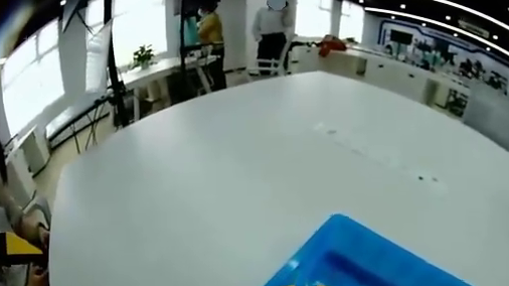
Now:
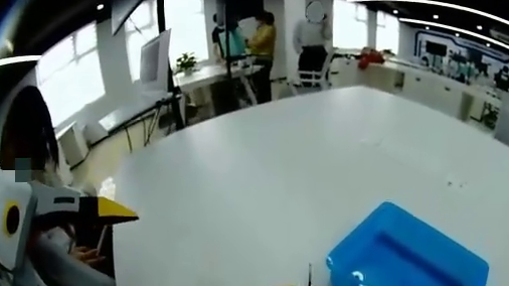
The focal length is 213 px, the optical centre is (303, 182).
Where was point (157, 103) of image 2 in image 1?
[96, 101]
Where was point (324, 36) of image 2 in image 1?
[284, 24]
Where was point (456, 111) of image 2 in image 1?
[420, 97]
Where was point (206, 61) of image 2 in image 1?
[165, 54]
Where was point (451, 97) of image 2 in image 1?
[415, 83]
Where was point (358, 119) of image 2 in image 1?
[312, 106]
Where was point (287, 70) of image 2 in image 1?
[246, 60]
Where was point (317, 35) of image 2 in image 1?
[277, 23]
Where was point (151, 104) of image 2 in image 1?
[91, 102]
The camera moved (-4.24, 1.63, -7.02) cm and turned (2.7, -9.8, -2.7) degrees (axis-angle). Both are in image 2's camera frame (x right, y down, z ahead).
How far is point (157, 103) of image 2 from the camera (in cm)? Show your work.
In image 1: (96, 101)
Lens distortion: too large to triangulate
Estimated depth ≈ 54.0 cm
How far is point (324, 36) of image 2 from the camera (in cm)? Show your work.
In image 1: (284, 24)
Lens distortion: too large to triangulate
Estimated depth ≈ 206.0 cm
